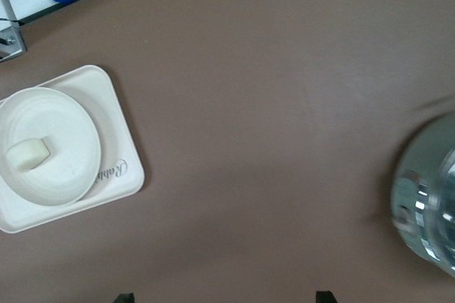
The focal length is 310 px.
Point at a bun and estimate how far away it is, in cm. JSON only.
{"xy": [29, 153], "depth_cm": 52.6}
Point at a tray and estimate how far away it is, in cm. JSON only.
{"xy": [118, 173], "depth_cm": 51.8}
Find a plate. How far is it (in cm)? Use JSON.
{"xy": [67, 130], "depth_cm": 51.7}
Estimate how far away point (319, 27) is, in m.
0.45
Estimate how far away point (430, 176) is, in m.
0.35
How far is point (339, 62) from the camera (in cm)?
45.4
